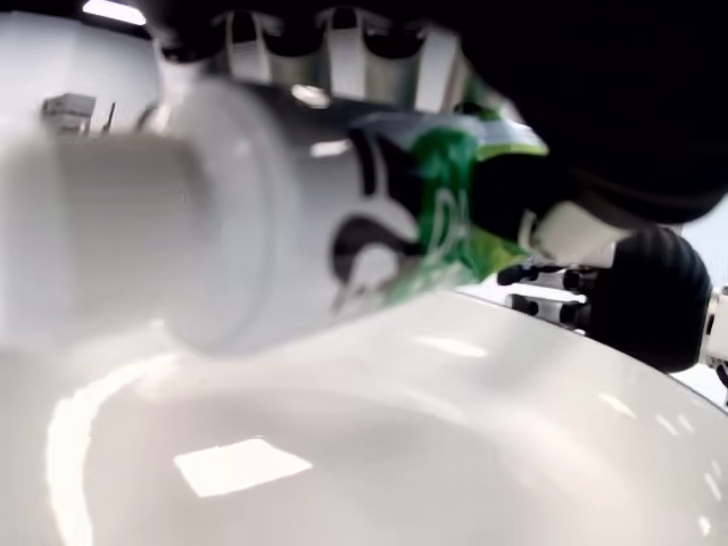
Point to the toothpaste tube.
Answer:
[342,215]

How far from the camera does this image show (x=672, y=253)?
0.586 feet

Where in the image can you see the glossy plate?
(375, 456)
